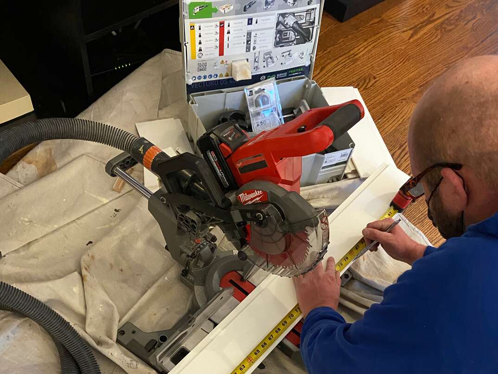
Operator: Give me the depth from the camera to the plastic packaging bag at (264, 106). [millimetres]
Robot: 1914
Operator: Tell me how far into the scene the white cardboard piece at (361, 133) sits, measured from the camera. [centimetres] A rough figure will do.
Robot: 203
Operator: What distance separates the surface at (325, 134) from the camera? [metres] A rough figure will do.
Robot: 1.29
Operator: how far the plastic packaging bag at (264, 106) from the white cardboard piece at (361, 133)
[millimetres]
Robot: 302
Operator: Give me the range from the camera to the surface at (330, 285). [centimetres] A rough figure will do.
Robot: 157
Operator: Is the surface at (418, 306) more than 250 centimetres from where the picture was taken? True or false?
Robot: False
